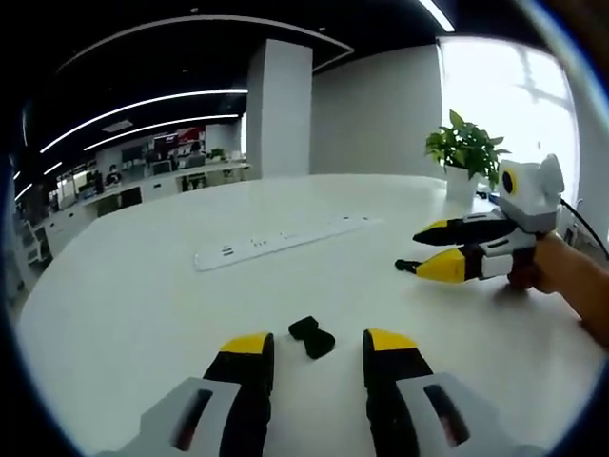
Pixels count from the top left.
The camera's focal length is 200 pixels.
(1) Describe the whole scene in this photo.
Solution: A wrist or hand-held camera looks across a large white table in an office, with two black and yellow gripper fingers at the bottom edge. On the table are a long flat white strip, a small black object and a potted plant, while a hand on the right holds another gripper with yellow and black fingers. Behind the table are a white pillar, a bright window, and a work area with long ceiling lights.
(2) For the spot at pixel (x=386, y=271) and the flat white power strip @ (x=281, y=242), which is farther from the camera? Tell me briefly.
Solution: The flat white power strip @ (x=281, y=242).
(3) Find the distance between the spot at pixel (x=248, y=249) and the camera. Tell me briefly.
Solution: Around 0.8 feet.
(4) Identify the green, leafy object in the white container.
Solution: It is a potted plant.
(5) Where along the depth axis is the spot at pixel (x=205, y=128), counting from the camera? Tell me briefly.
Solution: 13.5 feet from the camera.
(6) Could you work out the distance between the flat white power strip @ (x=281, y=242) and the spot at pixel (x=169, y=163)? Tell me briefly.
Solution: approx 11.2 feet
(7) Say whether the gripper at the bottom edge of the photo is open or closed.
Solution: The gripper is open, with a gap between its two fingers.
